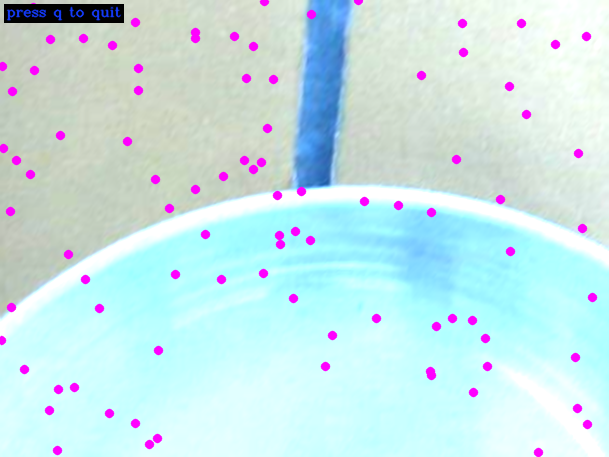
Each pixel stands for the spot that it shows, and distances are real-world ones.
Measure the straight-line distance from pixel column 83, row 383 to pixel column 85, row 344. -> 0.9 cm.
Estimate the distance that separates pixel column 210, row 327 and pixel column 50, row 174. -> 4.8 cm.
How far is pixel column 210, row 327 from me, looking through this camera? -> 16.4 cm.
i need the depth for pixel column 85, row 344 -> 15.6 cm.
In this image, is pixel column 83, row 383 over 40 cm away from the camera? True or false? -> False.
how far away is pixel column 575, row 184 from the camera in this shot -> 17.7 cm.
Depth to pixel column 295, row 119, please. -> 17.2 cm.
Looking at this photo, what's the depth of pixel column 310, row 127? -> 17.2 cm.
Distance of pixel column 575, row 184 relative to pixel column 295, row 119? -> 6.3 cm.
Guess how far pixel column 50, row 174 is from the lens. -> 16.9 cm.
